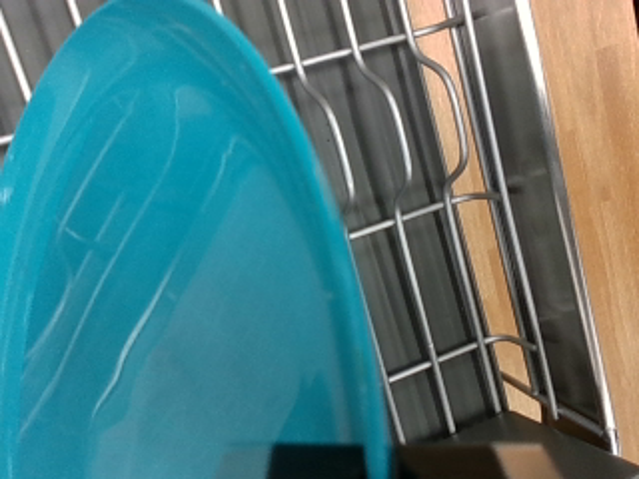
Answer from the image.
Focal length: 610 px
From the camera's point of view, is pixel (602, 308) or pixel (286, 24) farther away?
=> Given pixel (286, 24) and pixel (602, 308), the farther one from the lens is pixel (602, 308).
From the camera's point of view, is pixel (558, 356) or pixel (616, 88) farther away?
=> Given pixel (616, 88) and pixel (558, 356), the farther one from the lens is pixel (616, 88).
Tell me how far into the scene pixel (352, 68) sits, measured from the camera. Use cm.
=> The distance between the camera and pixel (352, 68) comes out to 32.5 cm.
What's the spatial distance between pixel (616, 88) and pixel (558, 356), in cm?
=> Measured point to point, pixel (616, 88) and pixel (558, 356) are 19.9 cm apart.
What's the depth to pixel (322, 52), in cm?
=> The distance between the camera and pixel (322, 52) comes out to 32.2 cm.
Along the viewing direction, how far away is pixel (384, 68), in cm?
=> From the lens, pixel (384, 68) is about 33.0 cm away.
